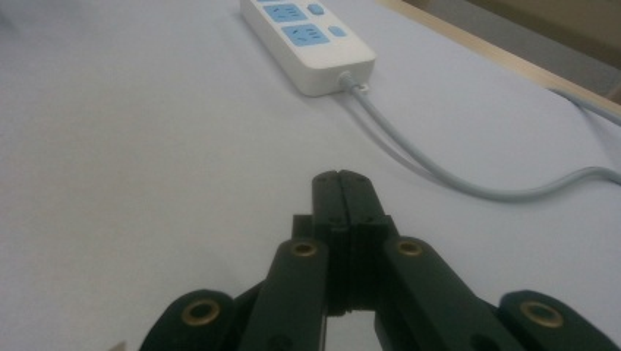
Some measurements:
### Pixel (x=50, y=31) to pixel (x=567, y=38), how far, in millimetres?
1672

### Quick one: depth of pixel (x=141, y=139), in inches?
8.6

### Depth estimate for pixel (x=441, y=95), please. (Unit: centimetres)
30.3

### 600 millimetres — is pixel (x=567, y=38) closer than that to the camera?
Nope.

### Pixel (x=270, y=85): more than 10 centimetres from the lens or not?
Yep.

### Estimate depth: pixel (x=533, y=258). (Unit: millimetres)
202

